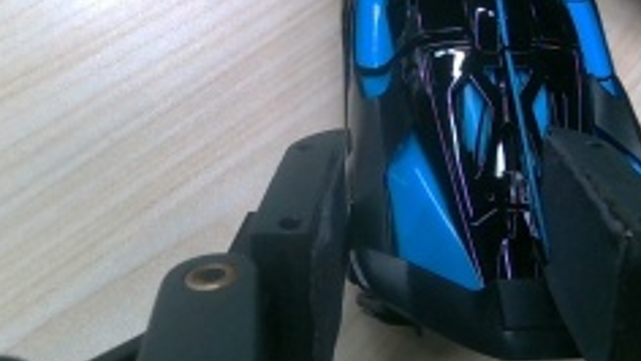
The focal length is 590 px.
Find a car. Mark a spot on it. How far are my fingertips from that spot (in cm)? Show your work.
Where the fingertips would meet: pixel (439, 180), depth ≈ 11.4 cm
Car: pixel (479, 63), depth ≈ 10.8 cm
Ahead = object depth - fingertip depth = 10.8 - 11.4 = -0.6 cm
Right of the fingertips ≈ 0.7 cm
Down from the fingertips ≈ -2.2 cm
Straight-line distance = √(ahead² + right² + down²) = √((-0.6)² + 0.7² + (-2.2)²) = 2.4 cm
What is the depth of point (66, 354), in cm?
11.7
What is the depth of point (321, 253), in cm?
7.6
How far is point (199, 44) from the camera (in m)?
0.163
